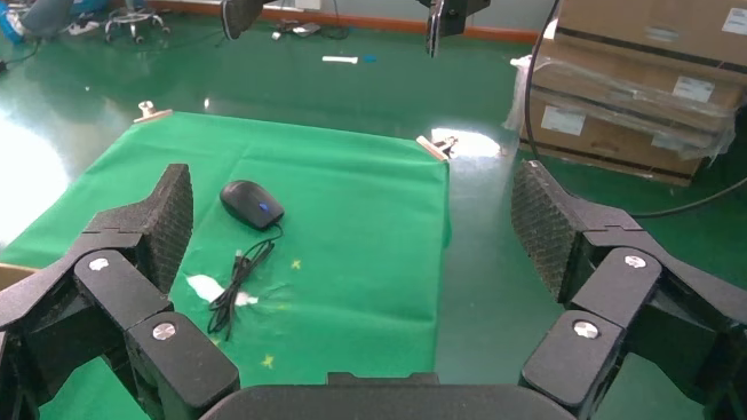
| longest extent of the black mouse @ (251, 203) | 9.3 centimeters. |
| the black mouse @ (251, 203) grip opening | 5.9 centimeters. |
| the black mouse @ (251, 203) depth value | 71.7 centimeters. |
